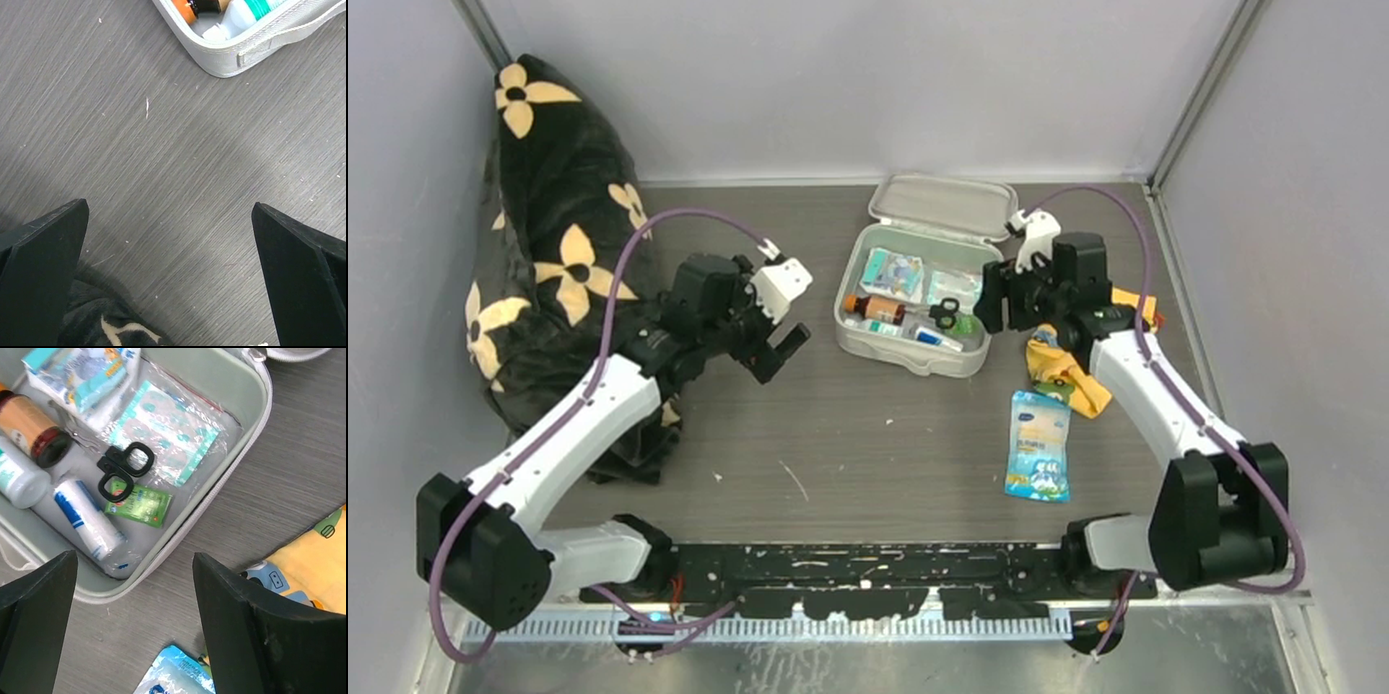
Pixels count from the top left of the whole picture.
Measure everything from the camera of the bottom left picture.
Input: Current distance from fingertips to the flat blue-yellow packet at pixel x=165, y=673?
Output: about 7.2 inches
